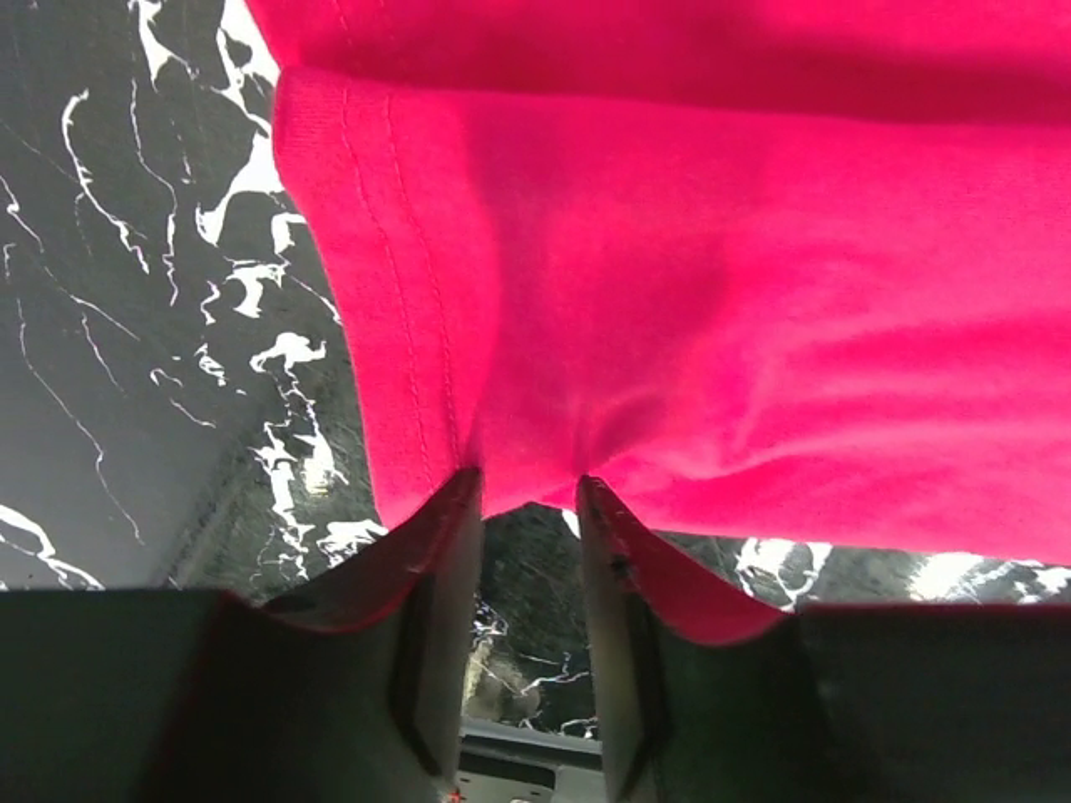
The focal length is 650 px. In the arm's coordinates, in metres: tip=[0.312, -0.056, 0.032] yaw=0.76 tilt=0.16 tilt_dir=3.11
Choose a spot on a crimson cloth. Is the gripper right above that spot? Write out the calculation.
Crimson cloth: pixel (727, 258)
Going straight down, the gripper lands at: (535, 456)
Offset right in the image ≈ 0.035 m
Offset up in the image ≈ 0.055 m
Image right, in the arm's axes = (cos(yaw), sin(yaw)) = (cos(0.76), sin(0.76)) = (0.725, 0.689)
Image up, in the arm's axes = (-sin(yaw), cos(yaw)) = (-0.689, 0.725)
Move = offset right · image right + offset up · image up = 0.035 · (0.725, 0.689) + 0.055 · (-0.689, 0.725) = (-0.013, 0.064) m
Target = tip + move = (0.312, -0.056) + (-0.013, 0.064) = (0.299, 0.008) m
Distance to move = √((-0.013)² + 0.064²) = 0.065 m
Lined up (within 0.02 m)? 0.065 ≥ 0.02, so no
